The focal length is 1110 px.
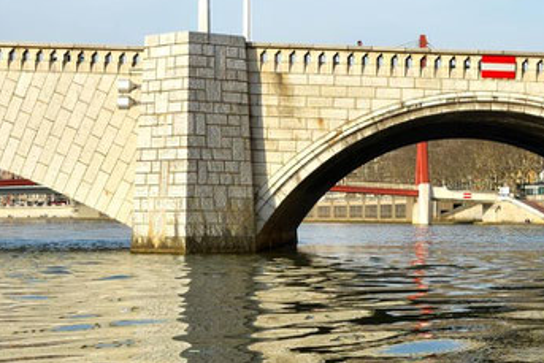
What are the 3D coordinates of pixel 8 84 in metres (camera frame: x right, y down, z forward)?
(-8.48, -3.12, 35.40)

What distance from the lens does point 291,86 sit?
35.7m

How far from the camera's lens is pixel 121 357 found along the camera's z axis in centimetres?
1061

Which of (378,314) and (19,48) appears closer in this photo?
(378,314)

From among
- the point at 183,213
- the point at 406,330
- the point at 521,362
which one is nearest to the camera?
the point at 521,362

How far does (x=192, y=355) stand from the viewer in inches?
425

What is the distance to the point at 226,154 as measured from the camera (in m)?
34.2

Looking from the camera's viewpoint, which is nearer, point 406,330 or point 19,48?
point 406,330

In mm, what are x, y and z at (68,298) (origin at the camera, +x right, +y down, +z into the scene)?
(-3267, 1888, 17645)

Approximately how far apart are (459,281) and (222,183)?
12237mm

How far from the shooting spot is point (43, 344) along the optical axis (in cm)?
1156

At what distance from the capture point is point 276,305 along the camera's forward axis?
54.8 ft

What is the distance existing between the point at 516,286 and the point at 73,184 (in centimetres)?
1758

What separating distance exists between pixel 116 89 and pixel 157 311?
20450 mm

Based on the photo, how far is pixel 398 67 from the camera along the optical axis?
36035mm

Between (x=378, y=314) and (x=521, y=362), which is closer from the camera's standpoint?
(x=521, y=362)

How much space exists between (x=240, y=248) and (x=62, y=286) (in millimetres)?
13704

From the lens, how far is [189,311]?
15.5m

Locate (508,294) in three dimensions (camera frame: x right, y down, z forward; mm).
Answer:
(4136, 1978, 19649)

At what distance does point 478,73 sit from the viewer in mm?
36307

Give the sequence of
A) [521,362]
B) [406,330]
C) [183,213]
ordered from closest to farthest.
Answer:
1. [521,362]
2. [406,330]
3. [183,213]

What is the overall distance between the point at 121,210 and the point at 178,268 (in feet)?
30.7

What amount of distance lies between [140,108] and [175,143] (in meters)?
2.07
